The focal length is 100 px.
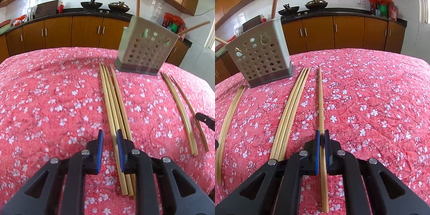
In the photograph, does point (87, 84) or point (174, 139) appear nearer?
point (174, 139)

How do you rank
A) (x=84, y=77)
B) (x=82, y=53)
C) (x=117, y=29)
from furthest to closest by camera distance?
(x=117, y=29)
(x=82, y=53)
(x=84, y=77)

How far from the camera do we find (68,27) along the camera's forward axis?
911mm

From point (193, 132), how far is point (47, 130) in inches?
11.23

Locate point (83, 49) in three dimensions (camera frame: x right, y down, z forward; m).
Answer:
(-0.079, -0.192, 0.292)

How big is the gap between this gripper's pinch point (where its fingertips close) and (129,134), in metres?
0.03

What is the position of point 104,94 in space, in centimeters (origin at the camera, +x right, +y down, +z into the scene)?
(-0.6, -2.3, 17.8)

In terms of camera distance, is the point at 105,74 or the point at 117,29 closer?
the point at 105,74

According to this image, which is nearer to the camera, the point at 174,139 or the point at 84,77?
the point at 174,139

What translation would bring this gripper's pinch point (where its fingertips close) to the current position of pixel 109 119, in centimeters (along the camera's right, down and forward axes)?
(-0.1, -1.8, 1.9)

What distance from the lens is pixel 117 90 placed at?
0.618ft

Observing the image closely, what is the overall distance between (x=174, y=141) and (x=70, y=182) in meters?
0.17

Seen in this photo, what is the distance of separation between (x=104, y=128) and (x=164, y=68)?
340mm

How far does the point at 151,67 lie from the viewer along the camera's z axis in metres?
0.24

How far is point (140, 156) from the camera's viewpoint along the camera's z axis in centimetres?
6.9

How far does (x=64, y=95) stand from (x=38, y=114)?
2.19 inches

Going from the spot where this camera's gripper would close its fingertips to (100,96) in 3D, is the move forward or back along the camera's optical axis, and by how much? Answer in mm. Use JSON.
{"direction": "forward", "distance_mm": 47}

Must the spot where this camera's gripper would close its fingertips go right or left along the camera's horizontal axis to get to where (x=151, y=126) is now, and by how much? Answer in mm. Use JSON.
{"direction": "right", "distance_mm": 71}

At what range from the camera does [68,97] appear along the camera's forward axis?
163mm

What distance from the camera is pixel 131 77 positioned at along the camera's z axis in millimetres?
232

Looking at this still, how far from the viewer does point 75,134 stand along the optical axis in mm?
128

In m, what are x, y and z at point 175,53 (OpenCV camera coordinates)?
(1.184, -0.956, 1.291)

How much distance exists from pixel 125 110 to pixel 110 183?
4.34 inches

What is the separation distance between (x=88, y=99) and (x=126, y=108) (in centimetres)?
6.6

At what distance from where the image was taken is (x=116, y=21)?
3.033ft

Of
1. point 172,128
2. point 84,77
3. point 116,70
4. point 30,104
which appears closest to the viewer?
point 30,104

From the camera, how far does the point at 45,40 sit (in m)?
0.96
